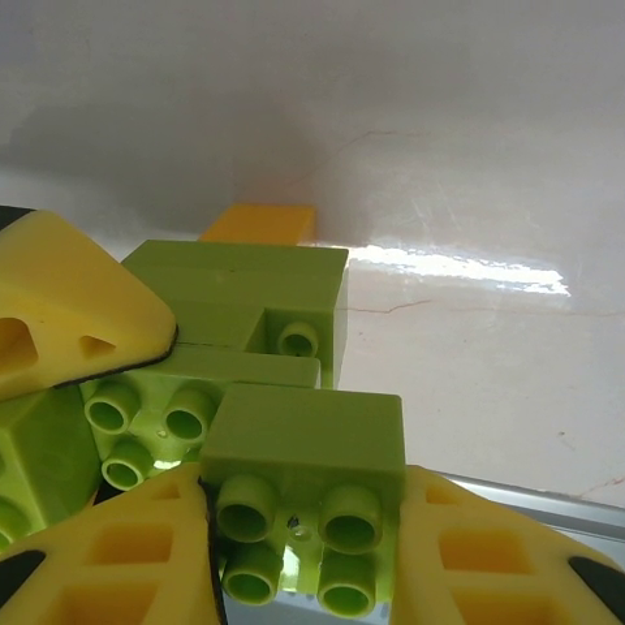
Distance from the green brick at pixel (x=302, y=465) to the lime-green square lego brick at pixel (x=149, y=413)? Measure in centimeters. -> The distance is about 4 cm.
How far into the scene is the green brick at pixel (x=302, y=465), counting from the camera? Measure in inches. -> It's about 3 in away.
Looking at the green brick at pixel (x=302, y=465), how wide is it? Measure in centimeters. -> roughly 3 cm
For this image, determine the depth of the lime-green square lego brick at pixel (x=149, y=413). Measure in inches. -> It's 4 in away.
